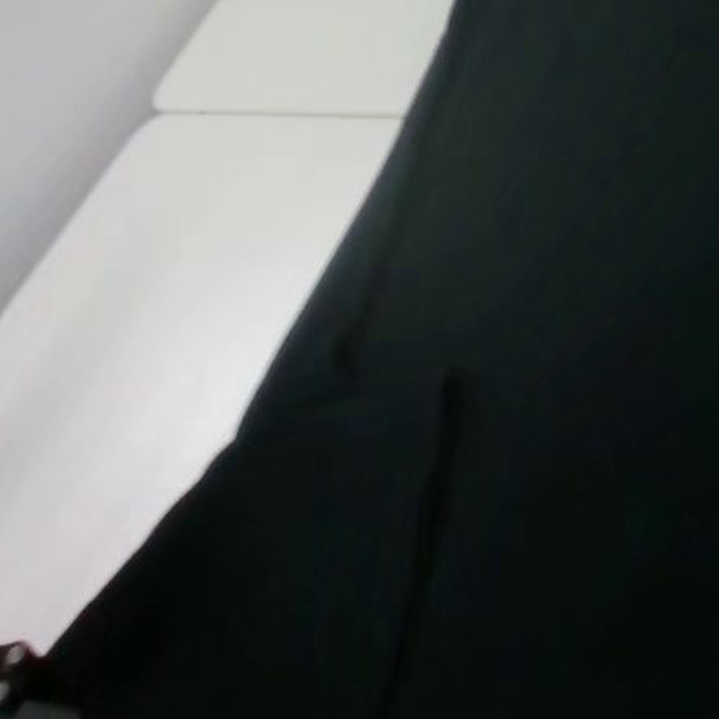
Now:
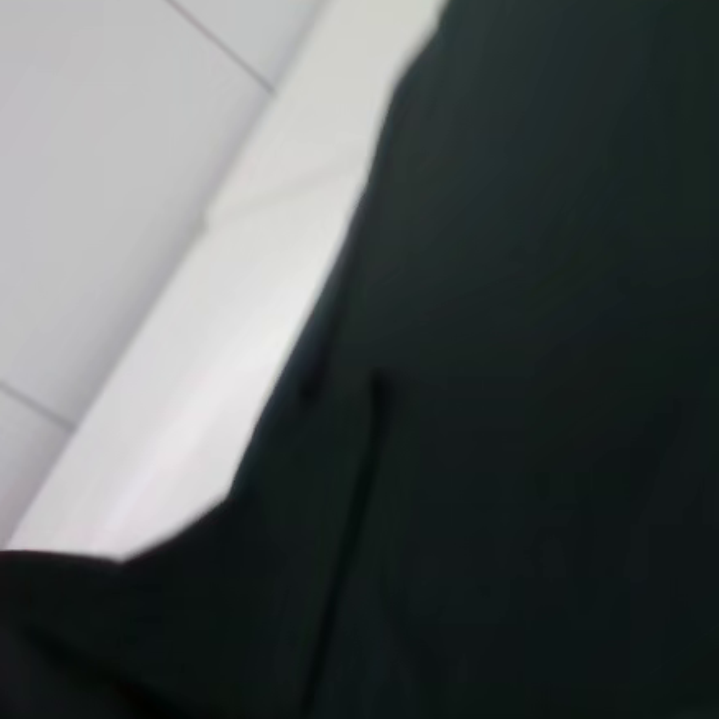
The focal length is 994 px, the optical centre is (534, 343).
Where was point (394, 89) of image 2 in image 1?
[449, 28]
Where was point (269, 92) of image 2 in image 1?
out of view
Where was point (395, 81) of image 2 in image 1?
[451, 13]
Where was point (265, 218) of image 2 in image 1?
[245, 149]
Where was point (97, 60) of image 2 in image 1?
out of view
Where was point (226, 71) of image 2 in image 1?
out of view
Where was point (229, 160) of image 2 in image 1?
[191, 17]
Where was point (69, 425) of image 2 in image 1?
out of view
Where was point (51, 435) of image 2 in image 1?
out of view
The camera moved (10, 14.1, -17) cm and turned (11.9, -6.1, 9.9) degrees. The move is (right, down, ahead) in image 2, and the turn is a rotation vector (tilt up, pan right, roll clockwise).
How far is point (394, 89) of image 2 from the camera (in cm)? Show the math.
In image 1: (449, 28)
Lens distortion: small
With the camera's turn undone = (449, 28) rotated by (-11.9, 6.1, -9.9) degrees = (523, 254)
Disparity in y = 254 - 89 = 165 px
Pixels from centre = 254 - 343 = -89 px
Depth = (focal length * move down - pixels from centre * move ahead) / disparity = (994 * 14.1 - (-89) * (-17)) / 165 = (14015.4 - 1513) / 165 = 12502.4 / 165 = 75.8 cm
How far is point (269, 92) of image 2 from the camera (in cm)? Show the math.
In image 1: out of view, so can't triangulate
Estimated depth ≈ 103.3 cm
